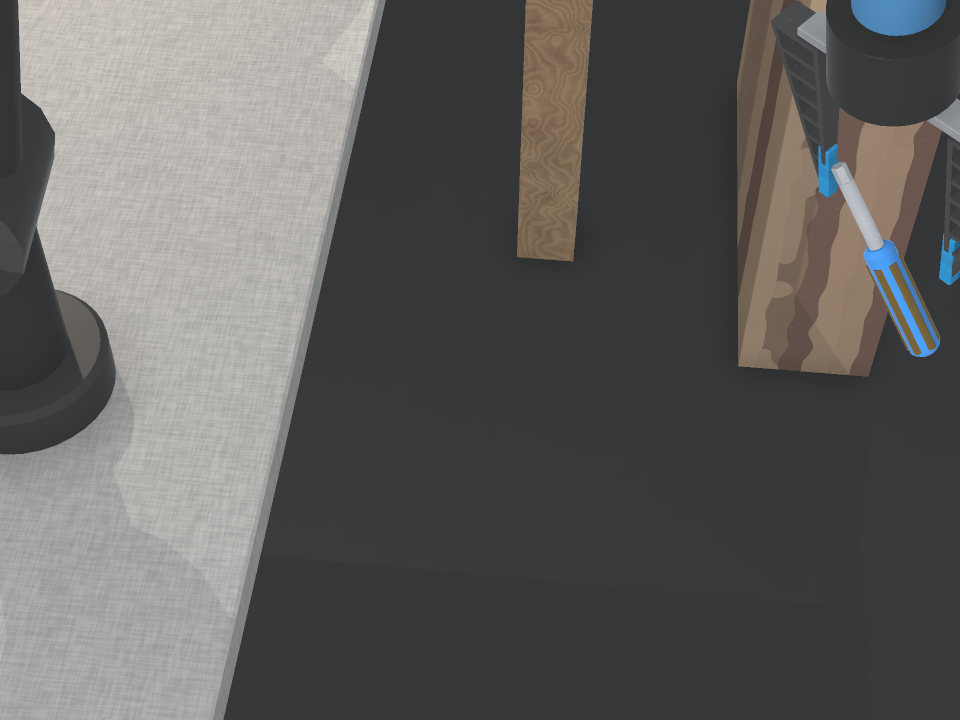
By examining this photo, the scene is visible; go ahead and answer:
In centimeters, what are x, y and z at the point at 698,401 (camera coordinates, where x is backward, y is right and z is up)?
(-205.3, 28.0, -5.3)

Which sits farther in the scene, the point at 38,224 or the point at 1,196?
the point at 38,224

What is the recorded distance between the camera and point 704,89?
96.44 inches

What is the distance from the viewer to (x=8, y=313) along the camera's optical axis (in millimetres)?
881

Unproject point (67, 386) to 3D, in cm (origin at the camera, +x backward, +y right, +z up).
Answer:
(-92.8, -23.9, -1.5)

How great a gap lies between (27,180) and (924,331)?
19.55 inches

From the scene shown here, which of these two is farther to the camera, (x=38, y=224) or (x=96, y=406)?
(x=38, y=224)

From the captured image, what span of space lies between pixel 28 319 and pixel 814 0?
1.016m

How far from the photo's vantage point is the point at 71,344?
949 millimetres

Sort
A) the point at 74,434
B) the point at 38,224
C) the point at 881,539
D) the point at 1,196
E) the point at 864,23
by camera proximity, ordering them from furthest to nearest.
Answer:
the point at 881,539
the point at 38,224
the point at 74,434
the point at 1,196
the point at 864,23

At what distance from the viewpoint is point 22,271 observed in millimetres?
830

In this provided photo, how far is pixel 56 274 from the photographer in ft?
3.392

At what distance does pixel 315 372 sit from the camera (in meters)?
2.080

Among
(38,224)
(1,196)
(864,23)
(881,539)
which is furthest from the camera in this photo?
(881,539)

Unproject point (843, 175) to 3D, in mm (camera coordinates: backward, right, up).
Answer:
(-860, 195, 99)

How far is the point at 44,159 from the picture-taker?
0.858 m

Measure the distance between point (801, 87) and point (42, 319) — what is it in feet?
1.432

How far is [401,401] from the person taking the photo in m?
2.049

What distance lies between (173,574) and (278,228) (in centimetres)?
27.3

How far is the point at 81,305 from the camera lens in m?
0.969

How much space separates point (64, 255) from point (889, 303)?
523mm

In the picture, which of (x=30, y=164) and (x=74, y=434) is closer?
(x=30, y=164)

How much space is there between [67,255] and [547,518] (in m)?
0.990
